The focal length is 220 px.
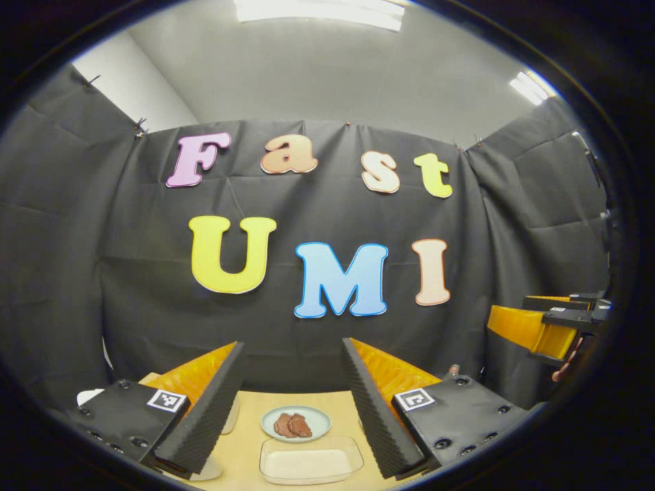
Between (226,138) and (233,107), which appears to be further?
(233,107)

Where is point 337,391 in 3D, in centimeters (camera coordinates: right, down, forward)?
(7.5, 72.2, 75.2)

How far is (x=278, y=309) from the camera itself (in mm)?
768

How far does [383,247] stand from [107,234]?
1.28m

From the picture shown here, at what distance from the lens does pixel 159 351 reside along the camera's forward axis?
0.62 metres

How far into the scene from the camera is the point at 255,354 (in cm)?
72.6

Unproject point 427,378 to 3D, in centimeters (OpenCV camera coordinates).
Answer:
(5.5, 7.5, 8.2)

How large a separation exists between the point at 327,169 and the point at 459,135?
2.50m

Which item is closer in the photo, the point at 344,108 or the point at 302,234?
the point at 302,234

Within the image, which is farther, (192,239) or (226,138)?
(226,138)

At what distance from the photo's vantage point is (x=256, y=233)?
2.605 ft

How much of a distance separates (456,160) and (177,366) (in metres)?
1.80

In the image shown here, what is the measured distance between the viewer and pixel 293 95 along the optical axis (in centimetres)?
188.4

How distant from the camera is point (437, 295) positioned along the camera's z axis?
0.82 metres

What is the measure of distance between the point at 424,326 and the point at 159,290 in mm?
1098

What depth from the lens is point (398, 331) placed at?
0.78 metres

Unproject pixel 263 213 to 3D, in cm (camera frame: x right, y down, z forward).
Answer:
(-25.2, -14.4, 82.3)

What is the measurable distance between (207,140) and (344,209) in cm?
78.2

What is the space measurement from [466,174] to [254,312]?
3.898 feet

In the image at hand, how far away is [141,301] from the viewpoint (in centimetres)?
64.1

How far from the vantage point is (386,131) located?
97.0 cm

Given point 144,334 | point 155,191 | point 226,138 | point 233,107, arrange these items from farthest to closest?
point 233,107 → point 226,138 → point 155,191 → point 144,334

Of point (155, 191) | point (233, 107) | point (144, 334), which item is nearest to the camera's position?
point (144, 334)
